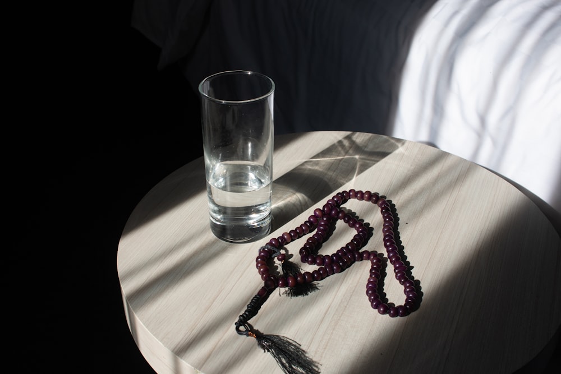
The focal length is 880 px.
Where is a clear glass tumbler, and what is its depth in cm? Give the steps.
Position in the image: (239, 153)
Edge pixels: (235, 70), (240, 240)
Apparent span = sqrt((240 - 235)^2 + (240 - 70)^2) = 170 px
Physical span: about 15.0 cm
Depth = focal length * physical span / apparent span = 880 * 15.0 / 170 = 77.6 cm
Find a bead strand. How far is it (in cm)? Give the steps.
Position in the image: (341, 254)
Edge pixels: (260, 248), (407, 266)
Apparent span = sqrt((407 - 260)^2 + (266 - 248)^2) = 148 px
Physical span: about 13.0 cm
Depth = focal length * physical span / apparent span = 880 * 13.0 / 148 = 77.3 cm
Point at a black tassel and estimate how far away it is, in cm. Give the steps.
Position in the image: (298, 287)
Edge pixels: (283, 261), (306, 295)
Apparent span = sqrt((306 - 283)^2 + (295 - 261)^2) = 41 px
Physical span: about 3.5 cm
Depth = focal length * physical span / apparent span = 880 * 3.5 / 41 = 75.1 cm
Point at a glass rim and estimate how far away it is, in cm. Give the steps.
Position in the image: (237, 73)
Edge pixels: (198, 87), (274, 85)
Apparent span = sqrt((274 - 198)^2 + (87 - 85)^2) = 76 px
Physical span: about 6.6 cm
Depth = focal length * physical span / apparent span = 880 * 6.6 / 76 = 76.4 cm
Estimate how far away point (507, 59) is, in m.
0.988
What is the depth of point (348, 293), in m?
0.736
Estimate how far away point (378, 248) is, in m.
0.782
